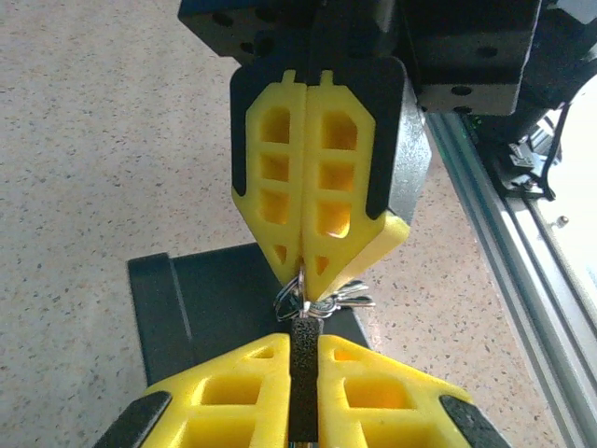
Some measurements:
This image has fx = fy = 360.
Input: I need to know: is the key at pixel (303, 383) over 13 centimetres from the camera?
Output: no
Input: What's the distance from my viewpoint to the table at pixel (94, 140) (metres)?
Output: 0.308 metres.
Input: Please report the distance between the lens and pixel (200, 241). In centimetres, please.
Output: 28.0 centimetres.
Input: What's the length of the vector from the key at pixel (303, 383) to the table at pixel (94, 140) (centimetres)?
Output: Estimated: 30.5 centimetres.
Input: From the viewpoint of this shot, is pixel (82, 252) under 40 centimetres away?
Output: yes
